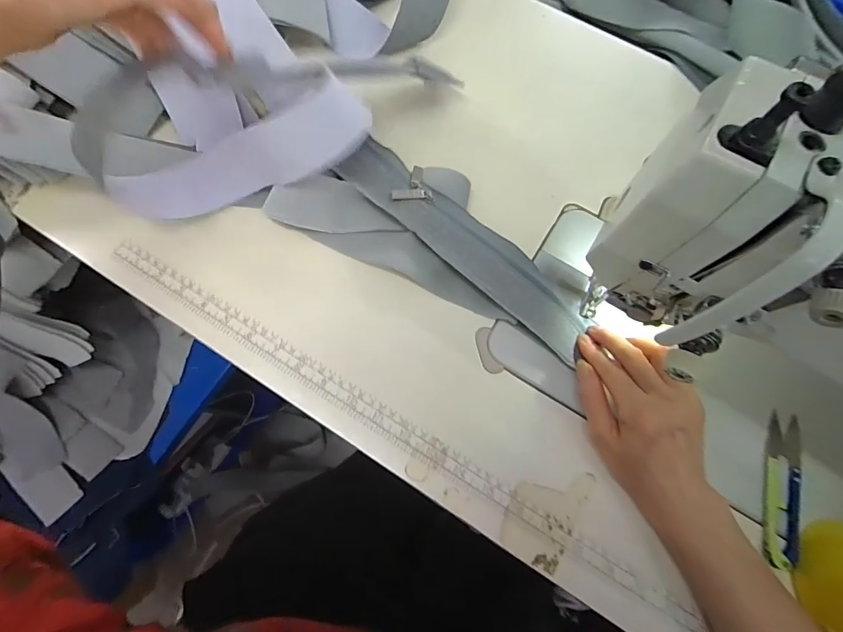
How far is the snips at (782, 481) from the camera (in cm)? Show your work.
Opposite edges: (791, 416), (785, 570)
Real span ≈ 11.9 cm
Span in pixels = √((791 - 785)² + (570 - 416)²) = 154 px
Focal length ≈ 420 px
Distance from the camera = focal length × real span / span in pixels = 420 × 11.9 / 154 = 32.5 cm
